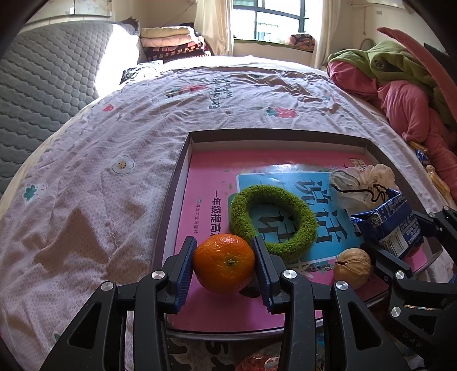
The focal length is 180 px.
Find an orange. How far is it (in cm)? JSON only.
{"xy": [224, 262], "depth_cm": 9.3}
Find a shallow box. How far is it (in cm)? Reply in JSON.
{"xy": [182, 160], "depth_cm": 19.1}
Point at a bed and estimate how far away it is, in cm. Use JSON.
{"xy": [93, 160], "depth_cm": 21.3}
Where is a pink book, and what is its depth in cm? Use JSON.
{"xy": [200, 182], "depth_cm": 19.5}
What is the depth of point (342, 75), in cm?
56.5
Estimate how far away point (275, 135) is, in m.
0.229
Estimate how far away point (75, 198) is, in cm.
16.3
